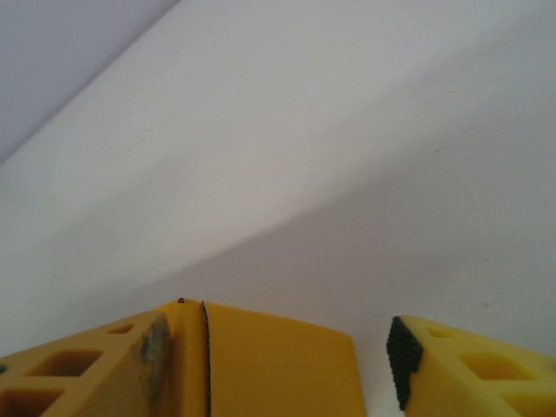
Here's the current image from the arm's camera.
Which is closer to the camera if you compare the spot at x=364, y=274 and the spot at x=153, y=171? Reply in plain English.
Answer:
I'd say the spot at x=364, y=274.
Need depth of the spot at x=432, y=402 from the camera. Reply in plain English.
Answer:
That's 69 millimetres.
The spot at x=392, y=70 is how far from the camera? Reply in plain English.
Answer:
It's about 208 millimetres away.
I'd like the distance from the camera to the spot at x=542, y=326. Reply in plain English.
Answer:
Looks like 127 millimetres.
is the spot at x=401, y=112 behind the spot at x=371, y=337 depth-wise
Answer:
yes
